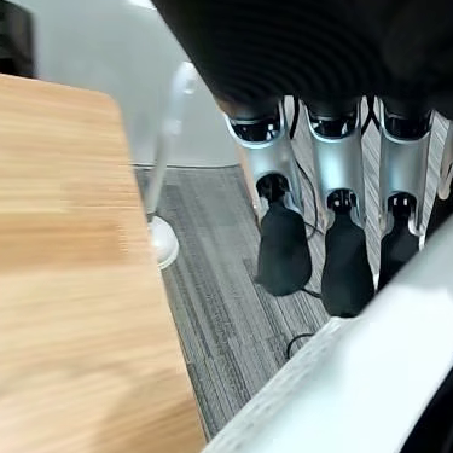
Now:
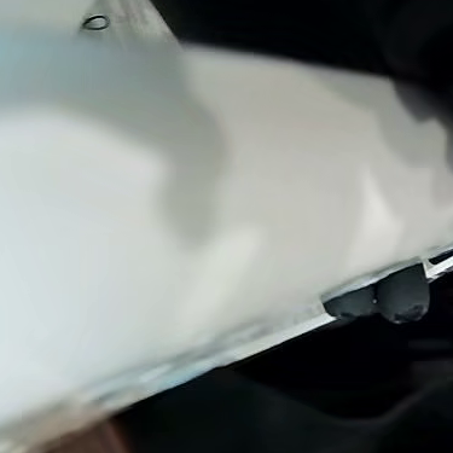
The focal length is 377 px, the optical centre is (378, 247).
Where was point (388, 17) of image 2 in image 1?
on the gripper
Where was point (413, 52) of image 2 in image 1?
on the gripper
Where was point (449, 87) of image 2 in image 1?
on the gripper
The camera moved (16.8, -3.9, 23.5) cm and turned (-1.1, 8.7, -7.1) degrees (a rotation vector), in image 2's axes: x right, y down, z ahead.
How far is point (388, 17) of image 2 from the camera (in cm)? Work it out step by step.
In image 1: it moves with the camera, so can't triangulate
Depth ≈ 5.3 cm
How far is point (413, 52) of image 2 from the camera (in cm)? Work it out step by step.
In image 1: it moves with the camera, so can't triangulate
Depth ≈ 5.5 cm
